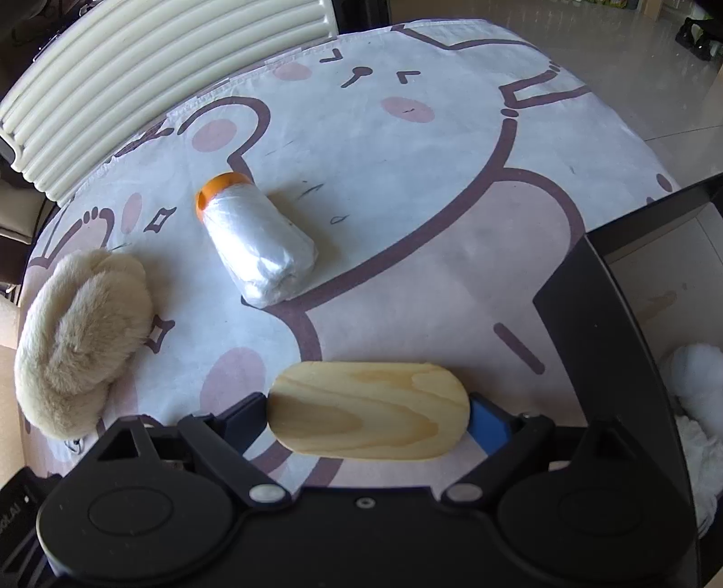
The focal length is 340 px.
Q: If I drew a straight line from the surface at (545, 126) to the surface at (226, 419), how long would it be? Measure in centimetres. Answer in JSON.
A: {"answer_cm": 28.1}
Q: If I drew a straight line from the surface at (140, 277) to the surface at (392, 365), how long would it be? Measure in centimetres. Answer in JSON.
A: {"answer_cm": 18.2}
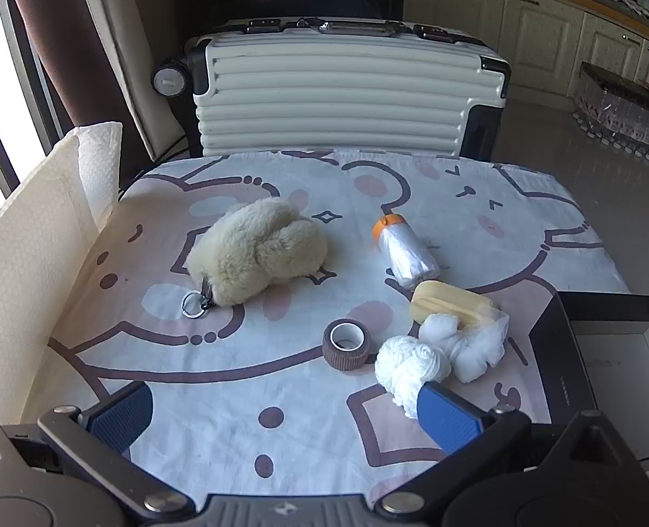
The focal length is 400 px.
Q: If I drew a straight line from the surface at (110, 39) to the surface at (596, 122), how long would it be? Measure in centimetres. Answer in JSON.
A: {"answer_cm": 148.9}
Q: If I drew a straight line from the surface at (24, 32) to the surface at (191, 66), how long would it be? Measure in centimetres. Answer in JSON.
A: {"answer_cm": 26.7}
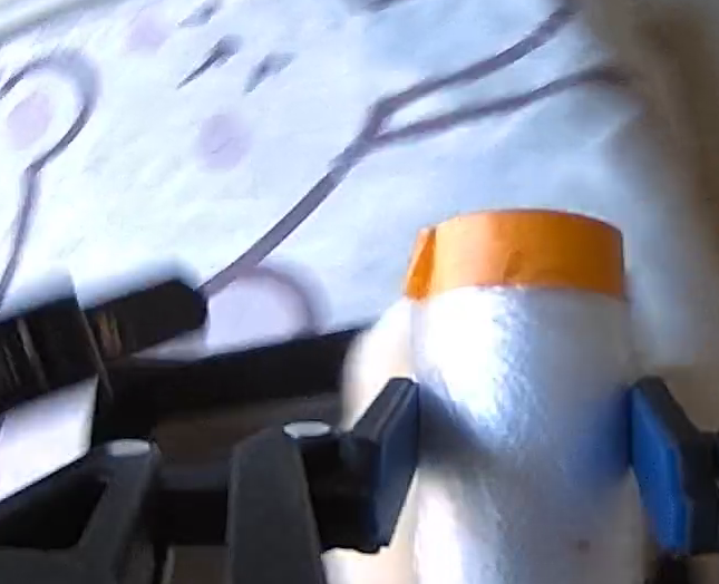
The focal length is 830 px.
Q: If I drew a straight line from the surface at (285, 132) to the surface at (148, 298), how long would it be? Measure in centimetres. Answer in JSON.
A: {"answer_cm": 26.5}
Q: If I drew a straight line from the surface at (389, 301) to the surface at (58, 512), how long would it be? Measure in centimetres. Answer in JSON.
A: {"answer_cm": 27.7}
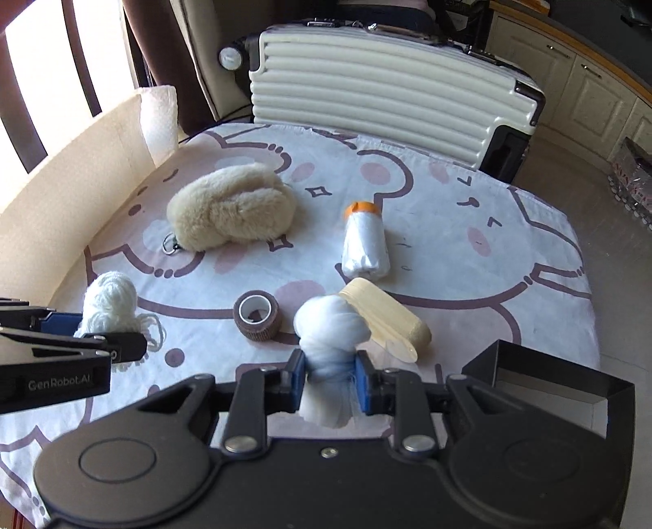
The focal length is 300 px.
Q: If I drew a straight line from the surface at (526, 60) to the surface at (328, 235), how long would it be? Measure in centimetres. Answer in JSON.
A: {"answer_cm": 116.1}
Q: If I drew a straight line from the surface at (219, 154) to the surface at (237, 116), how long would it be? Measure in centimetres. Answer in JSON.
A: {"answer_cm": 15.5}
